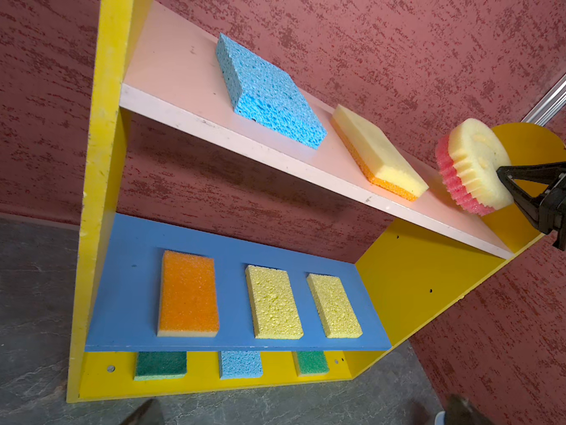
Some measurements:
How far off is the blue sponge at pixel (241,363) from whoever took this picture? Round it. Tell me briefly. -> Roughly 50 cm.
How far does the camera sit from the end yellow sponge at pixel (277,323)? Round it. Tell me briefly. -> 43 cm or so.
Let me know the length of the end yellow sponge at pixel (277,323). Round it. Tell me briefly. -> Best guess, 12 cm.
